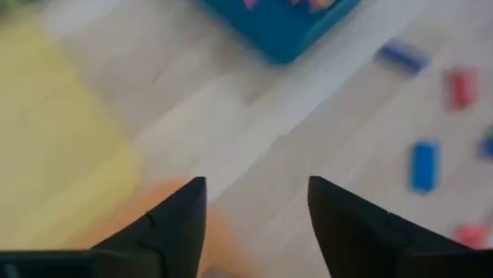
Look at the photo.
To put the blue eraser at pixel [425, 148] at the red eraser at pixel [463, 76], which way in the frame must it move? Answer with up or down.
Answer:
up
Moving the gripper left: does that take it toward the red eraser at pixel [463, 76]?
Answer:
no
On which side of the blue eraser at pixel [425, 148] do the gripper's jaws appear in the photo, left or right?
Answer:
left
